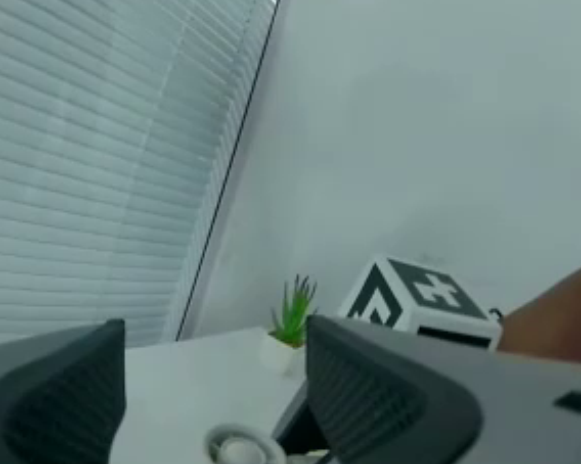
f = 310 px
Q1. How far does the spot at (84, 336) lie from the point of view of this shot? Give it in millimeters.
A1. 74 mm

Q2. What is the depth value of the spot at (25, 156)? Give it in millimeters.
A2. 255 mm

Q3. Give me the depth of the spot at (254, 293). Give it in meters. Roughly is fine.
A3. 0.53 m

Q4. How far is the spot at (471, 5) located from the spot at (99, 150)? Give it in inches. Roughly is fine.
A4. 25 in

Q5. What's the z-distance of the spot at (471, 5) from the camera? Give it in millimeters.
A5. 425 mm

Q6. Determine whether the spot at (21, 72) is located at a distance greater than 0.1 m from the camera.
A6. yes

